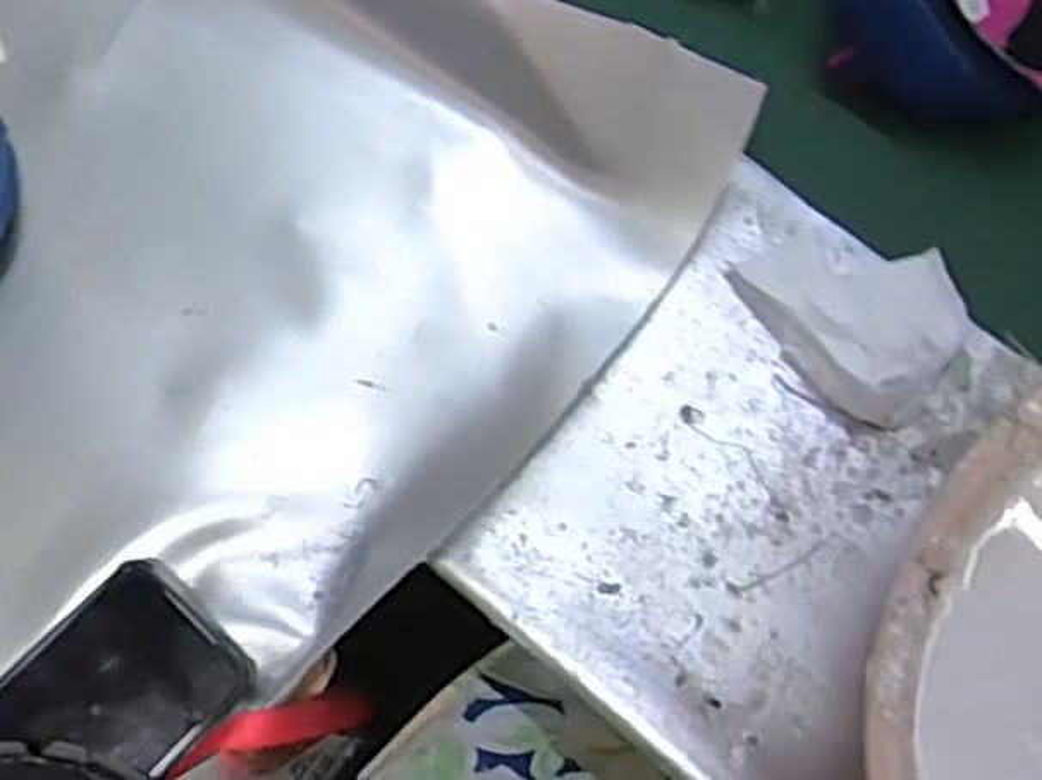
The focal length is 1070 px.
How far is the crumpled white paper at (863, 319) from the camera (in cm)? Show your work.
Opposite edges: (787, 239), (919, 413)
Physical size ~ 10.2 cm
Apparent size = sqrt((919 - 787)**2 + (413 - 239)**2) = 218 px
Depth = focal length * physical size / apparent size = 1070 * 10.2 / 218 = 50.1 cm
